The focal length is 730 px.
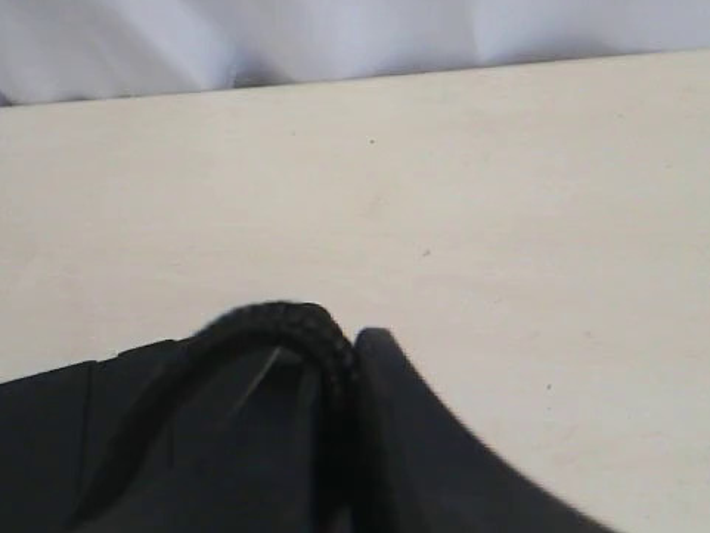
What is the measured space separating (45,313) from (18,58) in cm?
21.4

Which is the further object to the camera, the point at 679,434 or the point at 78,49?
the point at 78,49

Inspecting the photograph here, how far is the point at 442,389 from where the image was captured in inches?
14.35

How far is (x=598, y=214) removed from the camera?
1.316ft

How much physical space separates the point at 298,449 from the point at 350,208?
0.366 meters

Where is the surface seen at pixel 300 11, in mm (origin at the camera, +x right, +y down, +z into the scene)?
(-36, -168, 468)

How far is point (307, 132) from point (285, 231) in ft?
0.276

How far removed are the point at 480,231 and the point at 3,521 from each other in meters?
0.271

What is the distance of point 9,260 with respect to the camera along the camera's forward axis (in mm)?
482

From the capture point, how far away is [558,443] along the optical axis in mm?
338

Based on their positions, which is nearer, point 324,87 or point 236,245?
point 236,245

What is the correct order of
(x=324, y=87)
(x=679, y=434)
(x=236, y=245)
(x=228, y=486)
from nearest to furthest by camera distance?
1. (x=228, y=486)
2. (x=679, y=434)
3. (x=236, y=245)
4. (x=324, y=87)

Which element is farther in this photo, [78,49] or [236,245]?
[78,49]

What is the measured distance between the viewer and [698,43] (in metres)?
0.449

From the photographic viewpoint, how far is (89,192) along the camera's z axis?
1.653ft

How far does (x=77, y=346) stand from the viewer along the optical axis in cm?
42.7

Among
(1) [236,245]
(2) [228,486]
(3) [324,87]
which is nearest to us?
(2) [228,486]

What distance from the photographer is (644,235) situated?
0.388 meters

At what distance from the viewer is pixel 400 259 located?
0.413m

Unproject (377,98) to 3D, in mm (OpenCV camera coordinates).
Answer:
(15, -115, 493)

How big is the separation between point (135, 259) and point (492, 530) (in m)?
0.422

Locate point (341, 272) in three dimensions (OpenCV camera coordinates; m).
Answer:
(-0.008, 0.003, 0.417)

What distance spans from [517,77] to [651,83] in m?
0.079
